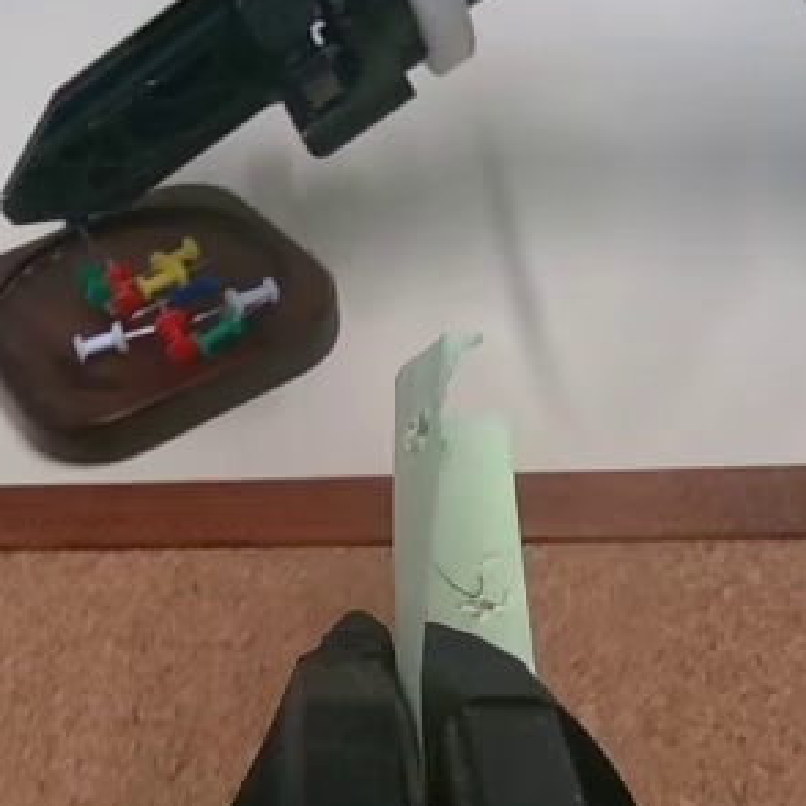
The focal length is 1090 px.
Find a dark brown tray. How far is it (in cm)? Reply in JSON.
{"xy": [108, 409], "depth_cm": 25.6}
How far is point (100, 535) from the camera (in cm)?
22.9
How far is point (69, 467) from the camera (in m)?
0.263
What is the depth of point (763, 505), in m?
0.211
